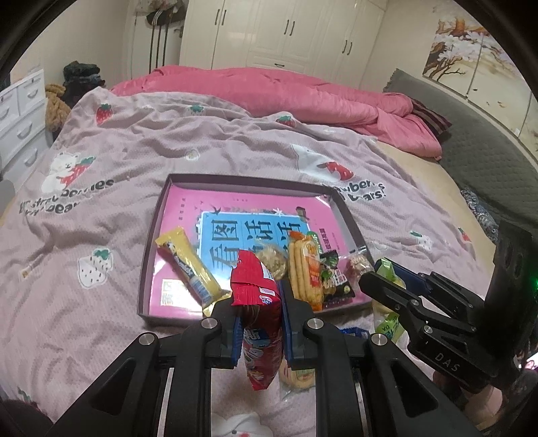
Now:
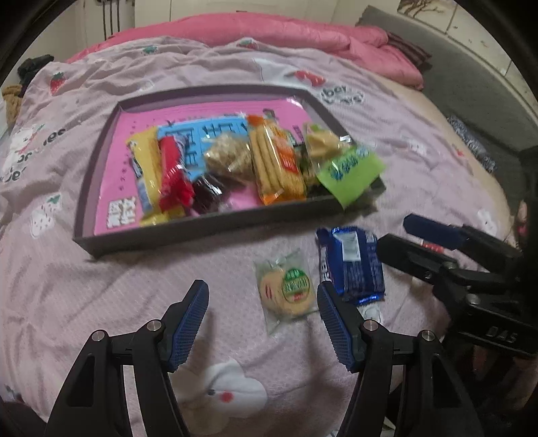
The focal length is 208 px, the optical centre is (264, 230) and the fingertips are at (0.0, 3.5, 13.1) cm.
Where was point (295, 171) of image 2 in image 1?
[318, 284]
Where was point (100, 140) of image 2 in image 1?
[155, 215]
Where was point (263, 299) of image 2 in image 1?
[281, 375]
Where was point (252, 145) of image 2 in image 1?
[289, 258]
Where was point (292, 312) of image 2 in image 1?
[300, 387]
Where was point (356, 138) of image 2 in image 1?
[371, 240]
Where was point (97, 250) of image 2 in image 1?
[152, 322]
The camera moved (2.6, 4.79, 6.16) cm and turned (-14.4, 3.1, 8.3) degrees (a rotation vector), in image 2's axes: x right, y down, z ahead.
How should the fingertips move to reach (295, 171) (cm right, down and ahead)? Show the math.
In image 1: (318, 284)
Lens distortion: too large to triangulate
Depth by eye: about 18.2 cm
Right of the camera: about 2.8 cm
Down from the camera: about -5.3 cm
From the fingertips = (right, down, depth) - fingertips = (2.8, -5.3, 18.2) - (0.0, 3.5, 13.1) = (2.8, -8.8, 5.1) cm
Between the fingers? no
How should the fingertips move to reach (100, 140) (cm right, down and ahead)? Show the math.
In image 1: (155, 215)
Lens distortion: too large to triangulate
Depth by eye: about 16.4 cm
Right of the camera: about -18.8 cm
Down from the camera: about -10.3 cm
From the fingertips = (right, down, depth) - fingertips = (-18.8, -10.3, 16.4) - (0.0, 3.5, 13.1) = (-18.8, -13.8, 3.3) cm
Between the fingers? no
